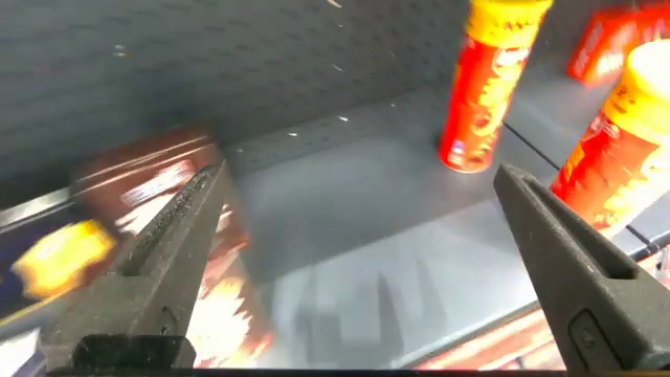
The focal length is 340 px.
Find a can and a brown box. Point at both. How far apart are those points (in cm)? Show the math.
Can: at (506, 20), depth ~ 27.9 cm
Brown box: at (133, 177), depth ~ 24.7 cm
Offset across the image ~ 31.6 cm
Depth offset = 27.9 - 24.7 = 3.2 cm
Total distance = sqrt(offset across the image**2 + depth offset**2) = sqrt(31.6**2 + 3.2**2) = 31.8 cm
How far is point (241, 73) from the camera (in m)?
0.362
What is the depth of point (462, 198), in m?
0.397
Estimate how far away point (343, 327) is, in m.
0.308
